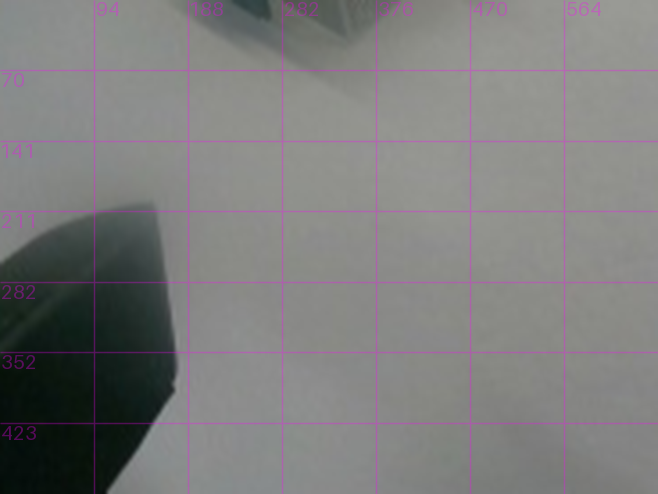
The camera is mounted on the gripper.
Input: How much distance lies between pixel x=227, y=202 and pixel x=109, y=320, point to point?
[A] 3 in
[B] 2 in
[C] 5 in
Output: [C] 5 in
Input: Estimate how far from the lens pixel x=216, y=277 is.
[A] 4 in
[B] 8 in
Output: [B] 8 in
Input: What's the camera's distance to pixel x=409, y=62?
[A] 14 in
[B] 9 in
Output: [B] 9 in
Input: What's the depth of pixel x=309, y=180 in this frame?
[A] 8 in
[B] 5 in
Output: [A] 8 in
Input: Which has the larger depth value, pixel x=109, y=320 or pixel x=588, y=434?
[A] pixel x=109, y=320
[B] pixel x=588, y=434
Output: [B] pixel x=588, y=434
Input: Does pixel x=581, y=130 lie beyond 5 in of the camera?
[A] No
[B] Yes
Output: [B] Yes
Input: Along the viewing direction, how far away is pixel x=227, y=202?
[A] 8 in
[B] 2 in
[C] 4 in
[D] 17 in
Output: [A] 8 in
